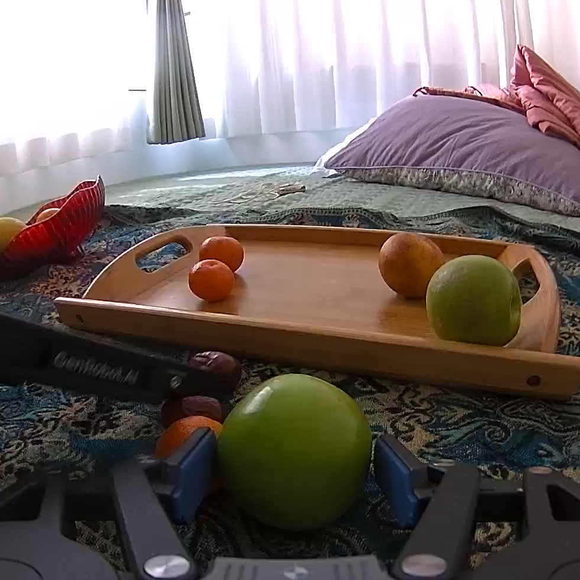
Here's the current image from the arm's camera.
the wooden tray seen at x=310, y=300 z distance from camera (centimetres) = 33.3
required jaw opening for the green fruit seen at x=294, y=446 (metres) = 0.047
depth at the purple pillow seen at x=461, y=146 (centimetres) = 86.7
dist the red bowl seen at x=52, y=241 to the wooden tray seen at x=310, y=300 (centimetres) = 35.7
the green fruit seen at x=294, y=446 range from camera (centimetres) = 12.1
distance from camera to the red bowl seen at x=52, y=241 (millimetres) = 477
